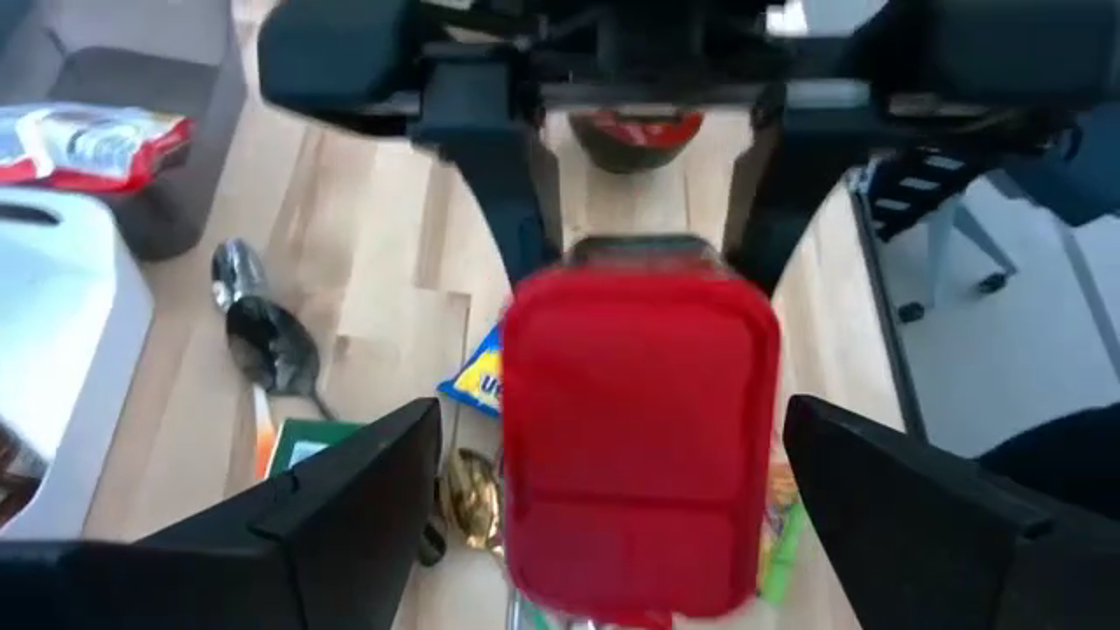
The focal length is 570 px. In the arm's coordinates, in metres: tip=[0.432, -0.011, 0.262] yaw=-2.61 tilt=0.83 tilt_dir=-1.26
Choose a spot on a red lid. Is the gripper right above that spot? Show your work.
Red lid: pixel (639, 436)
Spot straight below the gripper: (617, 419)
Gap right in the image ≈ 0.001 m
Gap up in the image ≈ -0.005 m
Image right, in the arm's axes = (cos(yaw), sin(yaw)) = (cos(-2.61), sin(-2.61)) = (-0.862, -0.507)
Image up, in the arm's axes = (-sin(yaw), cos(yaw)) = (0.507, -0.862)
Move = gap right * image right + gap up * image up = 0.001 * (-0.862, -0.507) + (-0.005) * (0.507, -0.862) = (-0.003, 0.004) m
New position = tip + move = (0.432, -0.011) + (-0.003, 0.004) = (0.429, -0.007) m
Distance to move = sqrt((-0.003)^2 + 0.004^2) = 0.005 m
Lined up (within 0.02 m)? 0.005 < 0.02, so yes
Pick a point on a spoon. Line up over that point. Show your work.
Spoon: pixel (263, 333)
Spot straight below the gripper: (617, 419)
Gap right in the image ≈ -0.142 m
Gap up in the image ≈ 0.115 m
Image right, in the arm's axes = (cos(yaw), sin(yaw)) = (cos(-2.61), sin(-2.61)) = (-0.862, -0.507)
Image up, in the arm's axes = (-sin(yaw), cos(yaw)) = (0.507, -0.862)
Move = gap right * image right + gap up * image up = -0.142 * (-0.862, -0.507) + 0.115 * (0.507, -0.862) = (0.181, -0.027) m
New position = tip + move = (0.432, -0.011) + (0.181, -0.027) = (0.613, -0.038) m
Distance to move = sqrt(0.181^2 + (-0.027)^2) = 0.183 m
Already lined up (within 0.02 m)? 0.183 >= 0.02, so no
